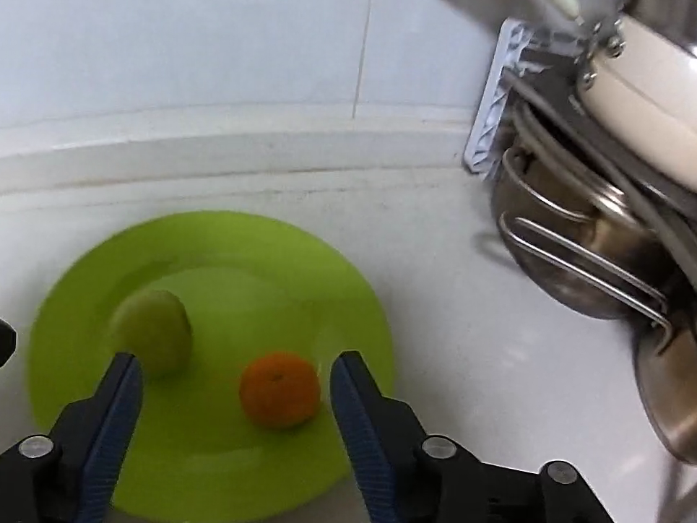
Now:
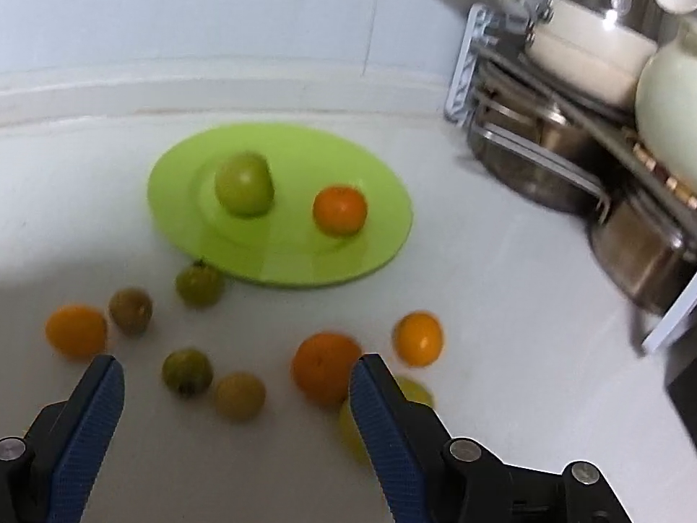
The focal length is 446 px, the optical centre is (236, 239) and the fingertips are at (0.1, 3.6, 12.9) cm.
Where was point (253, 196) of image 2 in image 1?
[163, 356]
